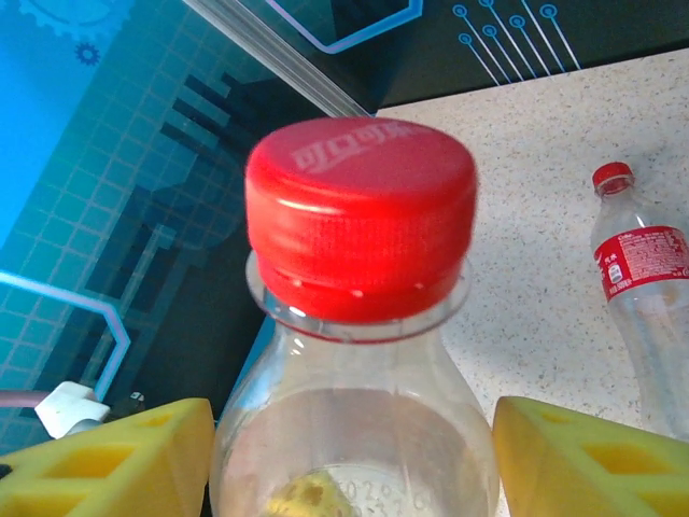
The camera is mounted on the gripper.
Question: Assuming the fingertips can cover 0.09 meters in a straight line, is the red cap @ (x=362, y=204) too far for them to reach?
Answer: no

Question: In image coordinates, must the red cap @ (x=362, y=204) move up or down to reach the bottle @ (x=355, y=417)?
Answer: down

